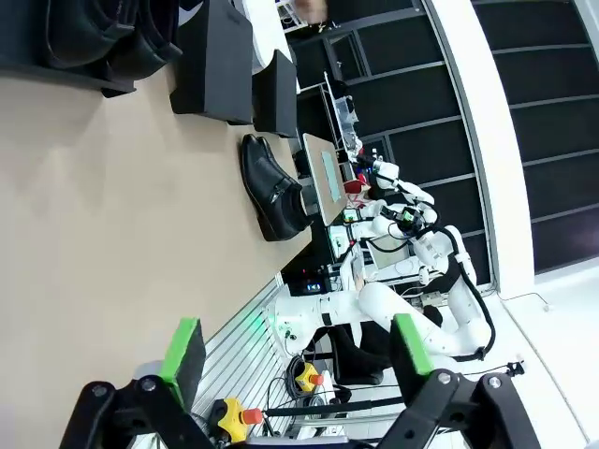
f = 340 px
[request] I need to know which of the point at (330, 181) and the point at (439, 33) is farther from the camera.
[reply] point at (439, 33)
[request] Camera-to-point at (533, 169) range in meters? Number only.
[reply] 3.7
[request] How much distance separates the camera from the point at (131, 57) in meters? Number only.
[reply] 0.3
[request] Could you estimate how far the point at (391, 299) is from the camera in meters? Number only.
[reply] 1.0
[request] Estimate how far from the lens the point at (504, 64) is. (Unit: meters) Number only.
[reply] 3.5
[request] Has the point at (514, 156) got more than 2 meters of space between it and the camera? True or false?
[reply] true
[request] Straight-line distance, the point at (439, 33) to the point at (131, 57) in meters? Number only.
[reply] 4.7
